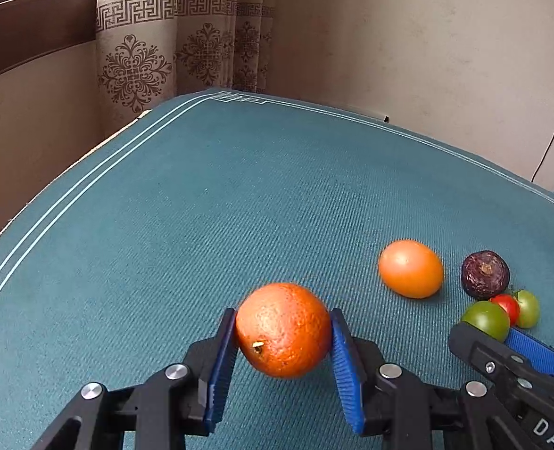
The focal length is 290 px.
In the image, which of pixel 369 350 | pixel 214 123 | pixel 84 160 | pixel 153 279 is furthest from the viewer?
pixel 214 123

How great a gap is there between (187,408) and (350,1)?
1372mm

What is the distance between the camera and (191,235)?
0.638ft

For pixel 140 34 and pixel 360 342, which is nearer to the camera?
pixel 360 342

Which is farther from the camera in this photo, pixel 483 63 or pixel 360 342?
pixel 483 63

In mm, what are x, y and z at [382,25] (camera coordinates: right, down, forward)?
(444, -865, 969)

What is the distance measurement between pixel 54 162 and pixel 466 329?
0.580 meters

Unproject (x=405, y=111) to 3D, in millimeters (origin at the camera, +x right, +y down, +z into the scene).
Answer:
(592, -539, 1187)

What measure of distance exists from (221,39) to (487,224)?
614 millimetres

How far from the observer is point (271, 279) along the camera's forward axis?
176mm

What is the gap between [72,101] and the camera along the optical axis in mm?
386

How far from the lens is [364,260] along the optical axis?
0.643ft

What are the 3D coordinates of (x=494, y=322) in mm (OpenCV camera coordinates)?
(132, 56, 132)

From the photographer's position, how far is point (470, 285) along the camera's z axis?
0.577 ft

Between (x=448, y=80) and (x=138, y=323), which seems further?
(x=448, y=80)

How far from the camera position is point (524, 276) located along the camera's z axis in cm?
20.1

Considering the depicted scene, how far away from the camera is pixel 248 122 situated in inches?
13.17

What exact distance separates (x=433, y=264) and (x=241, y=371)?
0.128m

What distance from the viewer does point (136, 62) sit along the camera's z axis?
41.0cm

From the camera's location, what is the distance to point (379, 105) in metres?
1.209

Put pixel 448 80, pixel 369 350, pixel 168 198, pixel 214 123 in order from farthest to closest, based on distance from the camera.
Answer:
pixel 448 80
pixel 214 123
pixel 168 198
pixel 369 350

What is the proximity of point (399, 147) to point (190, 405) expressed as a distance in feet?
1.228

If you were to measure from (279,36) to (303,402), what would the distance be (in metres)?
1.367
